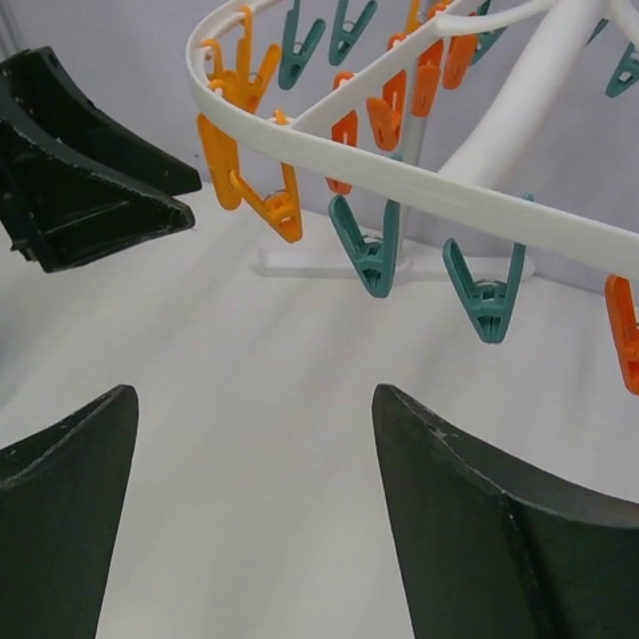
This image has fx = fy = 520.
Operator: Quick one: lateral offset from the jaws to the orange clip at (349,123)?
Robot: 2.0 in to the right
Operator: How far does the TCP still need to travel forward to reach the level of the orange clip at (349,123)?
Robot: 7.6 in
